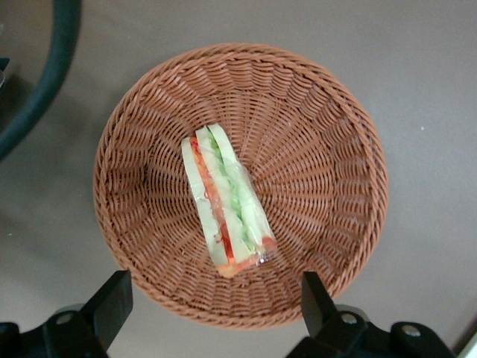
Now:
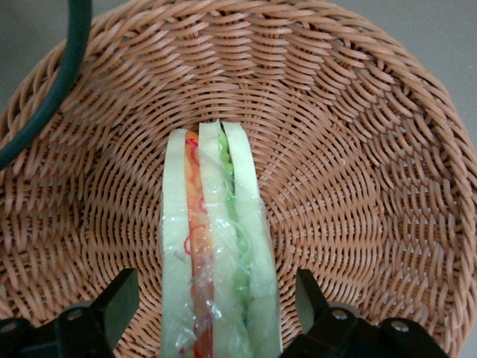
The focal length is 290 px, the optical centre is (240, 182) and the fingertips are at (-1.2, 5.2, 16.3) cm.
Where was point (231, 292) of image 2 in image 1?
[230, 208]
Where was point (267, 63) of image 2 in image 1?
[223, 82]
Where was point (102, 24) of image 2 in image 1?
[128, 99]
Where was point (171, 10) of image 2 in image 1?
[159, 79]
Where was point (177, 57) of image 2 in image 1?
[171, 98]
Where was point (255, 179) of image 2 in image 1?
[233, 152]
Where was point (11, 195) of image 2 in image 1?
[111, 202]
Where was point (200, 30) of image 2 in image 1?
[177, 81]
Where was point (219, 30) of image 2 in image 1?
[188, 77]
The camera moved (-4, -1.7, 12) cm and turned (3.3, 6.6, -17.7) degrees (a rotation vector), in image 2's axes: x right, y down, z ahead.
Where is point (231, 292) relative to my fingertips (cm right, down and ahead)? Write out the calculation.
In image 1: (230, 208)
Lens distortion: small
With the camera's turn undone = (230, 208) rotated by (-3.3, -6.6, 17.7) degrees = (186, 216)
Parallax in y = 216 - 292 = -76 px
Pixels from centre = 216 - 182 = 34 px
Depth = (focal length · move down - pixels from centre · move ahead) / parallax = (290 · (-1.7) - 34 · 12) / (-76) = (-493 - 408) / (-76) = -901 / (-76) = 11.9 cm
Right of the camera = (x - centre x) · depth / focal length = (231 - 240) · 11.9 / 290 = -0.4 cm
Down from the camera = (y - centre y) · depth / focal length = (292 - 182) · 11.9 / 290 = 4.5 cm
From the fingertips = (right, down, depth) - fingertips = (-0.4, 4.5, 11.9) - (-1.2, 5.2, 16.3) = (0.8, -0.7, -4.4) cm
Between the fingers? maybe
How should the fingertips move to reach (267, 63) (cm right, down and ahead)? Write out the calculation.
In image 1: (223, 82)
Lens distortion: small
With the camera's turn undone = (223, 82) rotated by (-3.3, -6.6, 17.7) degrees = (219, 94)
Parallax in x = 219 - 267 = -48 px
Pixels from centre = 219 - 240 = -21 px
Depth = (focal length · move right - pixels from centre · move ahead) / parallax = (290 · (-4) - (-21) · 12) / (-48) = (-1160 - (-252)) / (-48) = -908 / (-48) = 18.9 cm
Right of the camera = (x - centre x) · depth / focal length = (267 - 240) · 18.9 / 290 = 1.8 cm
Down from the camera = (y - centre y) · depth / focal length = (63 - 182) · 18.9 / 290 = -7.8 cm
From the fingertips = (right, down, depth) - fingertips = (1.8, -7.8, 18.9) - (-1.2, 5.2, 16.3) = (3.0, -13.0, 2.6) cm
Between the fingers? no
